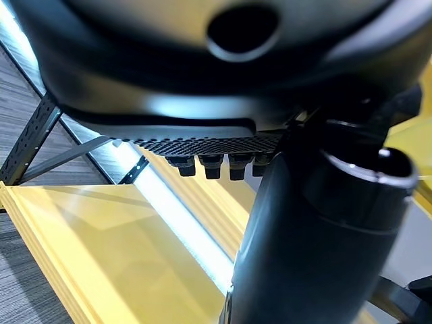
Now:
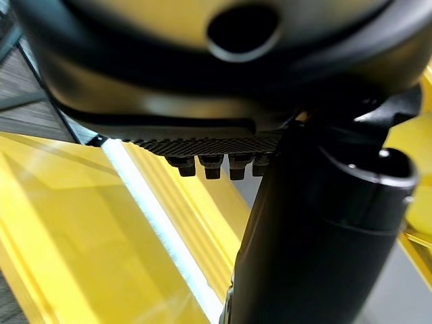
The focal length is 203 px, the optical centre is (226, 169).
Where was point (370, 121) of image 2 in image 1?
moved
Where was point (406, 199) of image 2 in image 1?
on the gripper
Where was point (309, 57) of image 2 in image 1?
on the gripper
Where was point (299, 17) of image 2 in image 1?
on the gripper
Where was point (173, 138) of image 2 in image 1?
on the gripper
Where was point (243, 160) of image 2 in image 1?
on the gripper
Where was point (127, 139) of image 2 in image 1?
on the gripper
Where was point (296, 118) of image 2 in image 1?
on the gripper
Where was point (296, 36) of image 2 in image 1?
on the gripper
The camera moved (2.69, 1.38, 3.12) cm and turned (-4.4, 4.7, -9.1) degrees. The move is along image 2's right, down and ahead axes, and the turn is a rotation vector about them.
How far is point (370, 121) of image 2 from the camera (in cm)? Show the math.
Same point in image 1: it moved, so can't triangulate
Estimated depth: about 5.8 cm
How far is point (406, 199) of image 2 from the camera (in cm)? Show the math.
Same point in image 1: it moves with the camera, so can't triangulate
Estimated depth: about 6.2 cm
